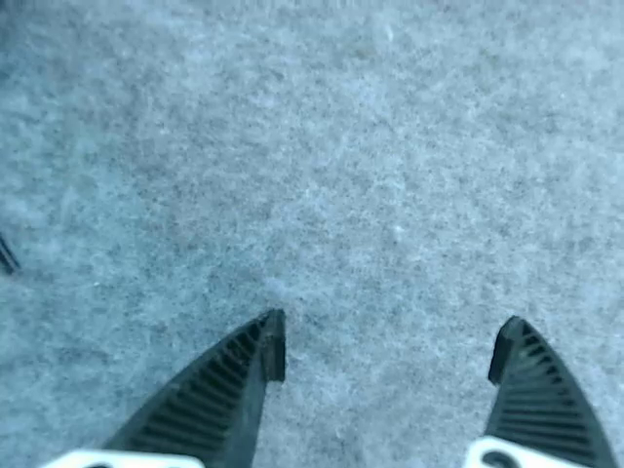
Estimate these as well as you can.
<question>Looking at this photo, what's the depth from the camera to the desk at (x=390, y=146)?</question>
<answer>About 14.8cm from the camera.</answer>
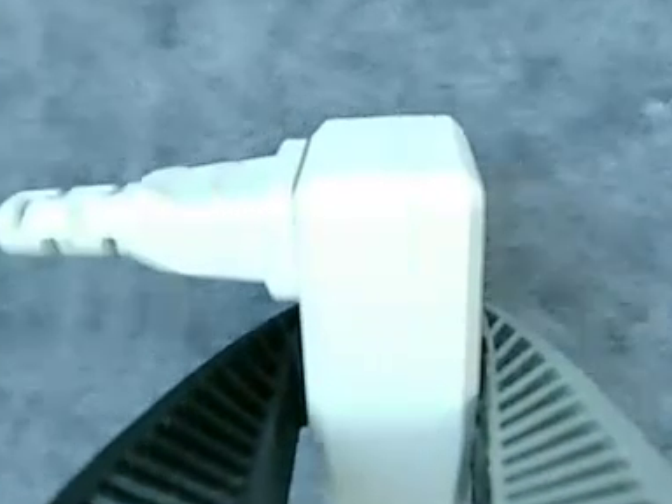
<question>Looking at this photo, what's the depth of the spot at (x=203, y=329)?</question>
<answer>About 14.1cm from the camera.</answer>
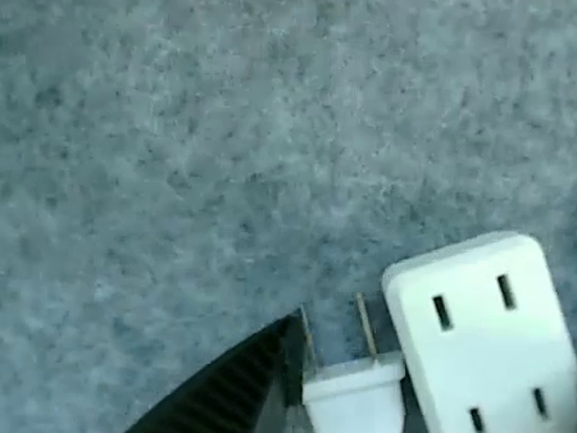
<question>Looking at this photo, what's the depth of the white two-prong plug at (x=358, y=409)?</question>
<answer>About 11.2cm from the camera.</answer>
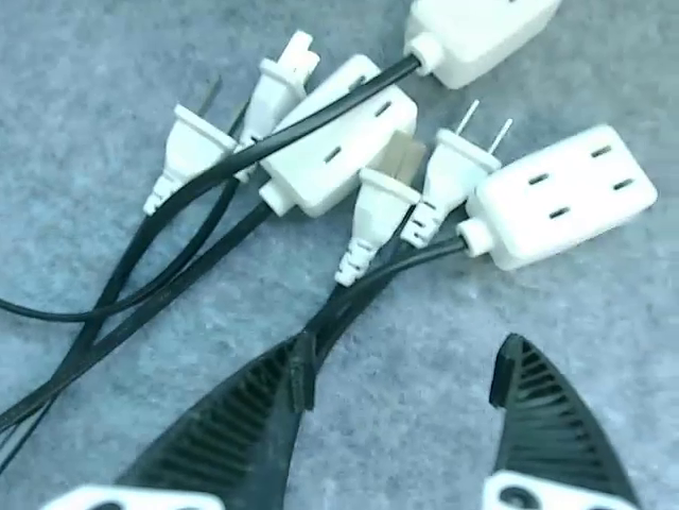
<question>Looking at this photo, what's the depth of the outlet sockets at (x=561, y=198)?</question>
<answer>About 14.8cm from the camera.</answer>
